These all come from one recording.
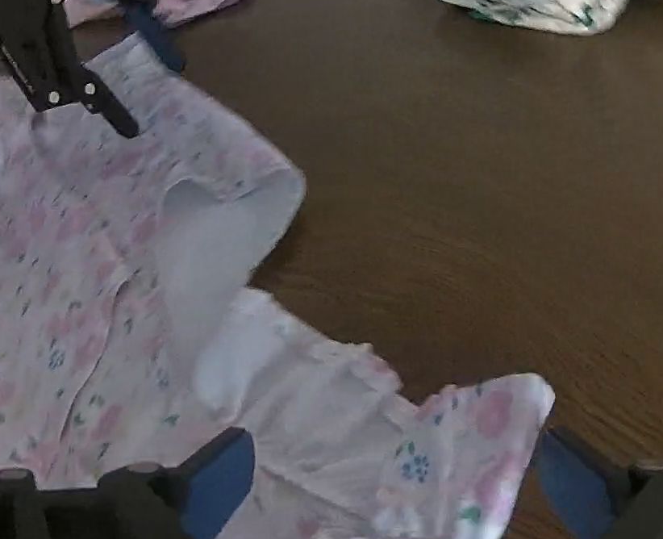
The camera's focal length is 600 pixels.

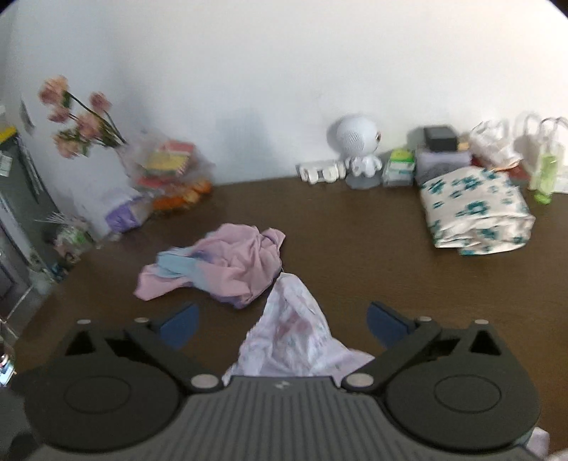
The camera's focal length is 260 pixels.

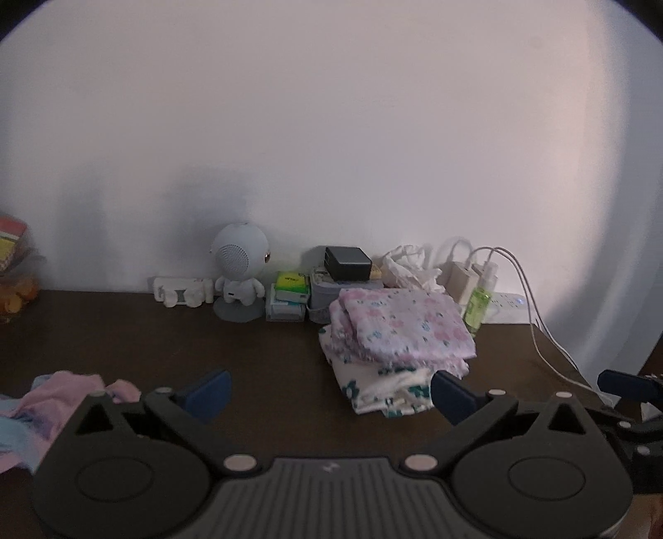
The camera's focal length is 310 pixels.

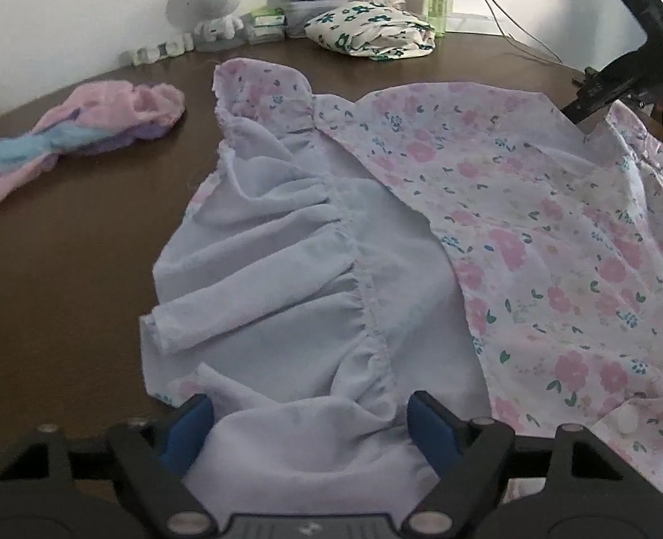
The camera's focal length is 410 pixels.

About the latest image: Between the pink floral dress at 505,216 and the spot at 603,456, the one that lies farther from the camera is the pink floral dress at 505,216.
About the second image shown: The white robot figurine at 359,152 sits 48.0 cm from the camera.
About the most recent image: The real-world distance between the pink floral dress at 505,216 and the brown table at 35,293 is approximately 30.8 cm.
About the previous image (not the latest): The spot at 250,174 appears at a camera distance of 41.0 cm.
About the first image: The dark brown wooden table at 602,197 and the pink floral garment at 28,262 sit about 32.1 cm from each other.
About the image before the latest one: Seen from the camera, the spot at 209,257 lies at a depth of 46.5 cm.
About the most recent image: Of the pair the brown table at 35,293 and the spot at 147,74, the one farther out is the spot at 147,74.
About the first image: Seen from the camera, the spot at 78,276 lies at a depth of 30.3 cm.
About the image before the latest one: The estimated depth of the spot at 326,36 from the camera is 31.1 cm.
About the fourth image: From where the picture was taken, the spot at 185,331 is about 16.9 cm away.
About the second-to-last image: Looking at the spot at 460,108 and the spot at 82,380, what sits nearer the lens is the spot at 82,380.
